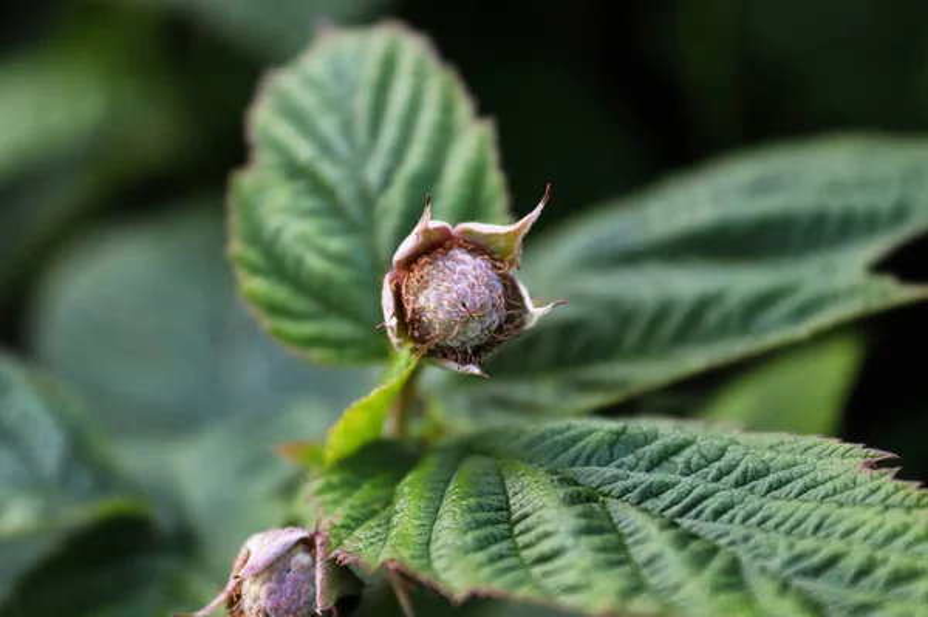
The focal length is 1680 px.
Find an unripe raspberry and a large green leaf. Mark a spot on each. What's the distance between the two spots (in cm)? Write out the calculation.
Unripe raspberry: pixel (458, 289), depth ≈ 13.3 cm
Large green leaf: pixel (353, 184), depth ≈ 16.3 cm
Offset across the image ≈ 1.5 cm
Depth offset = 16.3 - 13.3 = 3.0 cm
Total distance = √(offset across the image² + depth offset²) = √(1.5² + 3.0²) = 3.4 cm
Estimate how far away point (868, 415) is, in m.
0.215
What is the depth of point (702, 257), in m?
0.181
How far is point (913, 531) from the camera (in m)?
0.120
